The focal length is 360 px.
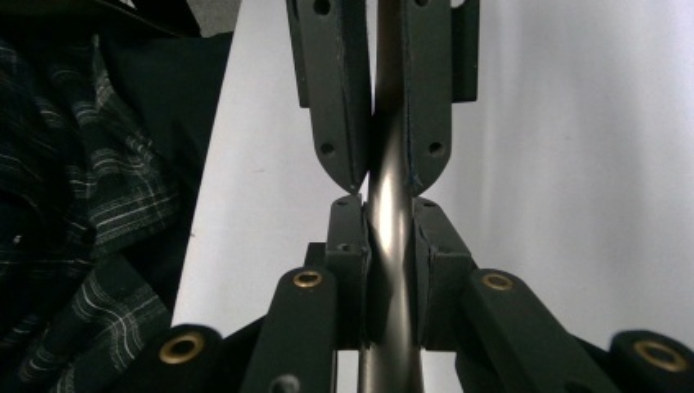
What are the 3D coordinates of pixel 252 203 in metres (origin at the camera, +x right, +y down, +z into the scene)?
(-0.046, 0.004, 0.174)

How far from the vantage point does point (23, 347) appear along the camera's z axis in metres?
0.25

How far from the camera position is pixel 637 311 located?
5.16 inches

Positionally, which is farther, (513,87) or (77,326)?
(77,326)

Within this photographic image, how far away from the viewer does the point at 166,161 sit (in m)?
0.29

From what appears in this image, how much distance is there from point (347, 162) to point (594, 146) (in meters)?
0.13

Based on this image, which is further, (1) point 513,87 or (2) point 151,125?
(2) point 151,125

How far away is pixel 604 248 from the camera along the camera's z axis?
0.14m

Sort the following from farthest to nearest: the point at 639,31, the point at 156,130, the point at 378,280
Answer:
the point at 156,130
the point at 639,31
the point at 378,280

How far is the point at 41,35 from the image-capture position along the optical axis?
13.81 inches

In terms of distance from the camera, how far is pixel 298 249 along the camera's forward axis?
0.536 ft

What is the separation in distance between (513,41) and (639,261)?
109 millimetres

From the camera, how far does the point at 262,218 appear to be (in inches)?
6.74

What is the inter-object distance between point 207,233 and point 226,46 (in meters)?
0.20

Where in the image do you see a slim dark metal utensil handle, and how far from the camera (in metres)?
(390, 361), 0.070 metres

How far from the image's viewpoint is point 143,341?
253 mm

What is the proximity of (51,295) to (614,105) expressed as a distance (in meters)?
0.37

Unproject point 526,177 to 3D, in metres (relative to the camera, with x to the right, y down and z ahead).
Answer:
(0.077, -0.008, 0.152)
